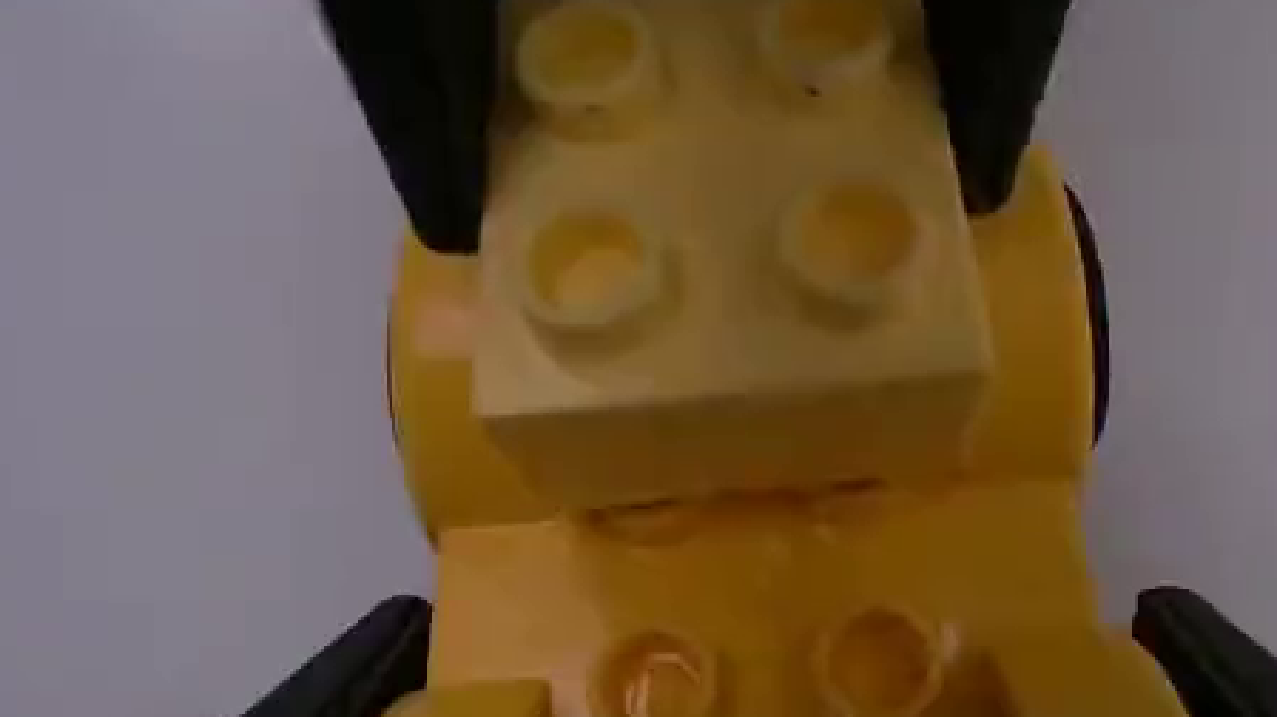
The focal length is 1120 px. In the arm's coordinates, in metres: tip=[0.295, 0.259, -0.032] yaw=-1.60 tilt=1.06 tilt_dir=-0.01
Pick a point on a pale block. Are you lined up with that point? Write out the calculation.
Pale block: at (732, 220)
Where the gripper would land if lowered straight down: (802, 658)
Error right in the picture ≈ -0.003 m
Error up in the picture ≈ 0.018 m
Picture right, in the arm's axes = (cos(yaw), sin(yaw)) = (cos(-1.60), sin(-1.60)) = (-0.029, -1.000)
Picture up, in the arm's axes = (-sin(yaw), cos(yaw)) = (1.000, -0.029)
Move = error right × picture right + error up × picture up = -0.003 × (-0.029, -1.000) + 0.018 × (1.000, -0.029) = (0.018, 0.002) m
Goal = tip + move = (0.295, 0.259) + (0.018, 0.002) = (0.313, 0.261) m
Length of the move = √(0.018² + 0.002²) = 0.018 m
Lined up (within 0.02 m)? 0.018 < 0.02, so yes
